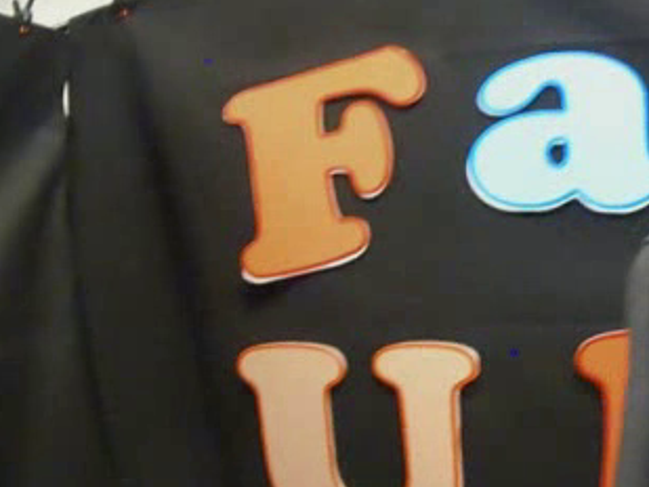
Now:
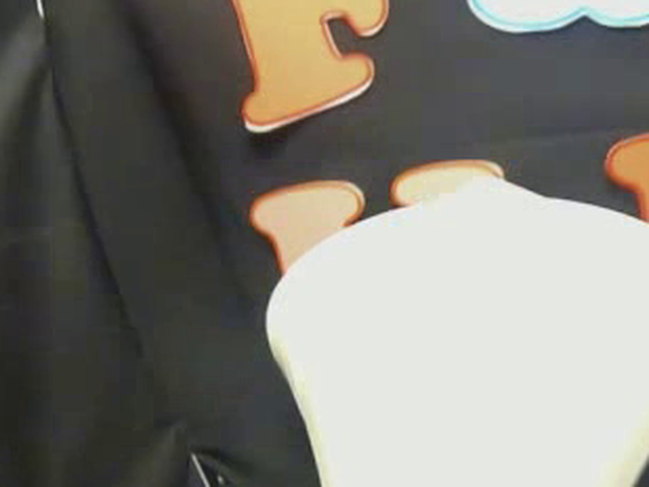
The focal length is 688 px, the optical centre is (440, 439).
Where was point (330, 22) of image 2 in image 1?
[335, 177]
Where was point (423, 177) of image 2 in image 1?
[403, 354]
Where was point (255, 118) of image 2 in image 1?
[252, 269]
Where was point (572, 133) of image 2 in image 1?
[548, 323]
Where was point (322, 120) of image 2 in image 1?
[315, 280]
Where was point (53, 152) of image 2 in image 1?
[59, 264]
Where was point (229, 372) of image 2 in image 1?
out of view
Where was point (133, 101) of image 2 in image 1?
[141, 226]
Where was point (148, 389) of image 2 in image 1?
out of view
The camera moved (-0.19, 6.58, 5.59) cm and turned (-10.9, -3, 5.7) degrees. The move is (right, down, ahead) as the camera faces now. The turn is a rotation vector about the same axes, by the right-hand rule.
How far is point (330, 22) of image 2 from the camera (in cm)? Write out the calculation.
Match in image 1: (335, 177)
Lens distortion: too large to triangulate
Depth ≈ 71.3 cm
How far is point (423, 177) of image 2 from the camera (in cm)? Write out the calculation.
Match in image 1: (403, 354)
Lens distortion: too large to triangulate
Depth ≈ 77.5 cm
